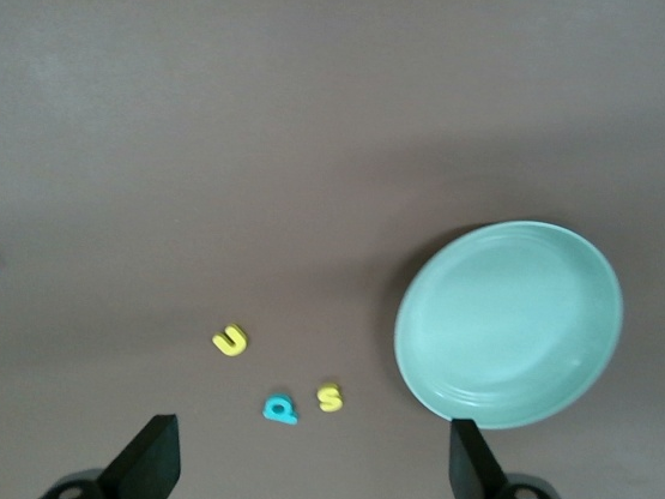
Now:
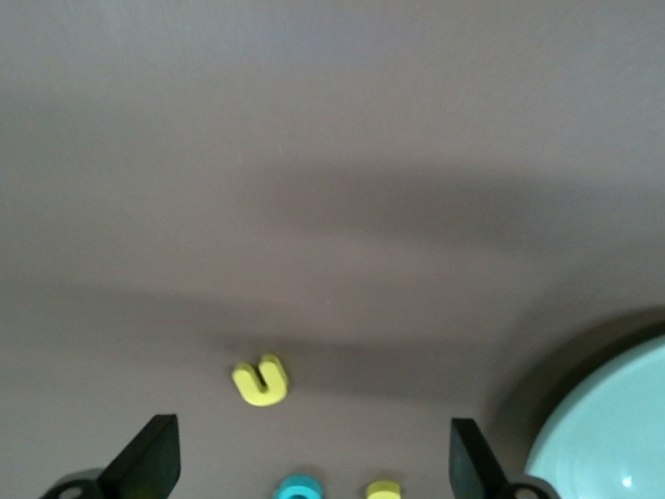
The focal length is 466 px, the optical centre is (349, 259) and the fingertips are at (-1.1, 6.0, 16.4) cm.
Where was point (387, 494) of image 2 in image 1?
[330, 391]
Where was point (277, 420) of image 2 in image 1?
[248, 361]
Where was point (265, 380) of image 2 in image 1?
[232, 339]
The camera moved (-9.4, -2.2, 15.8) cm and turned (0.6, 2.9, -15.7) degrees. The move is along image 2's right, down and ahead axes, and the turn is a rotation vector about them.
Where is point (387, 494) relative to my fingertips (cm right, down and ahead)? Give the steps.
Match in image 1: (330, 391)
Lens distortion: small
Corrected for the turn = (330, 391) rotated by (-0.6, -2.9, 15.7) degrees = (270, 384)
Disparity in x = 270 - 387 = -117 px
Pixels from centre = 270 - 349 = -79 px
Depth = (focal length * move right - pixels from centre * move ahead) / disparity = (466 * (-9.4) - (-79) * 15.8) / (-117) = (-4380.4 - (-1248.2)) / (-117) = -3132.2 / (-117) = 26.8 cm
Right of the camera = (x - centre x) * depth / focal length = (387 - 349) * 26.8 / 466 = 2.2 cm
Down from the camera = (y - centre y) * depth / focal length = (494 - 259) * 26.8 / 466 = 13.5 cm
Offset = (right, down, depth) - fingertips = (2.2, 13.5, 26.8) - (-1.1, 6.0, 16.4) = (3.3, 7.5, 10.4) cm
Between the fingers? no
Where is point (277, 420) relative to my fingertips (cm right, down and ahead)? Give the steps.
Match in image 1: (248, 361)
Lens distortion: small
Corrected for the turn = (248, 361) rotated by (-0.6, -2.9, 15.7) degrees = (198, 333)
Disparity in y = 333 - 420 = -87 px
Pixels from centre = 333 - 259 = 74 px
Depth = (focal length * move down - pixels from centre * move ahead) / disparity = (466 * (-2.2) - 74 * 15.8) / (-87) = (-1025.2 - 1169.2) / (-87) = -2194.4 / (-87) = 25.2 cm
Right of the camera = (x - centre x) * depth / focal length = (277 - 349) * 25.2 / 466 = -3.9 cm
Down from the camera = (y - centre y) * depth / focal length = (420 - 259) * 25.2 / 466 = 8.7 cm
Offset = (right, down, depth) - fingertips = (-3.9, 8.7, 25.2) - (-1.1, 6.0, 16.4) = (-2.8, 2.7, 8.8) cm
Between the fingers? no
